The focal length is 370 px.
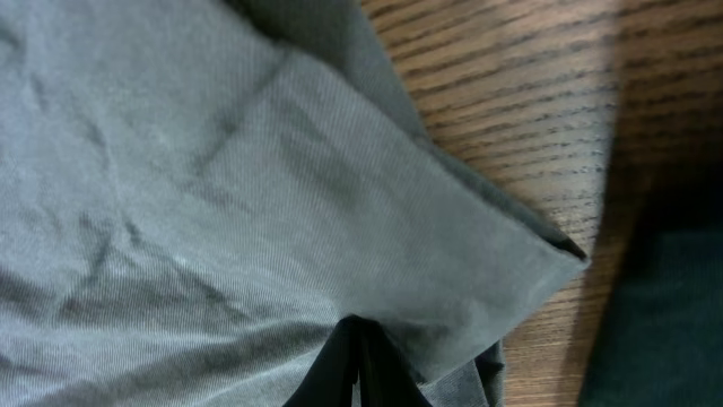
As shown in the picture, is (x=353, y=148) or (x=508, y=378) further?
(x=508, y=378)

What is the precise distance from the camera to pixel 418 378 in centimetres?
9.9

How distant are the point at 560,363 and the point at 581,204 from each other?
0.051 m

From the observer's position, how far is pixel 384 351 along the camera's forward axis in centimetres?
7.2

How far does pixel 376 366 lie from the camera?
6.6 centimetres

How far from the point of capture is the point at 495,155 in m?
0.068

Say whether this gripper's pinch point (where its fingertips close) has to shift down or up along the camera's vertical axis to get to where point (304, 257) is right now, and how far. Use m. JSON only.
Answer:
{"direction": "up", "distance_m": 0.022}

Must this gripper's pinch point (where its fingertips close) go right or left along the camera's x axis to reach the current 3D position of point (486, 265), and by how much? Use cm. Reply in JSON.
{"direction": "right", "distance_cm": 2.8}

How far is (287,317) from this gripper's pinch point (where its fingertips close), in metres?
0.019

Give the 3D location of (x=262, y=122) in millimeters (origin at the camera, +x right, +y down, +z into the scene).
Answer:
(-18, -15, 70)

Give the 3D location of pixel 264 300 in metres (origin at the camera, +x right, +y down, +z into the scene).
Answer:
(-0.024, 0.025, 0.094)

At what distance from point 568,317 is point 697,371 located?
0.093 ft

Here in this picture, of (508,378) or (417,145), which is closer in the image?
(417,145)

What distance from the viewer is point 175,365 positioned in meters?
0.113

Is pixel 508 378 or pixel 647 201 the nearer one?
pixel 647 201

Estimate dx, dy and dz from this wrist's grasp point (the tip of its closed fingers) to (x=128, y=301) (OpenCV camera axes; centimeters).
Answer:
(-6.2, -0.8, 0.4)

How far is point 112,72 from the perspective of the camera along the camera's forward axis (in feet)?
0.224

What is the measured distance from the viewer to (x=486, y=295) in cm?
8.3

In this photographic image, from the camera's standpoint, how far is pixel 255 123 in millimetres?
70

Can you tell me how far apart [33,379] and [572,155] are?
0.569 feet

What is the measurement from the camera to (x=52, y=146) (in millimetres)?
78

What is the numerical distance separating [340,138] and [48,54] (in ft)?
0.186

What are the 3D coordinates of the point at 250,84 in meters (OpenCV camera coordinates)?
(-0.020, -0.021, 0.066)

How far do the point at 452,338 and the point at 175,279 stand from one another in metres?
0.072

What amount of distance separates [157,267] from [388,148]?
6.6 centimetres
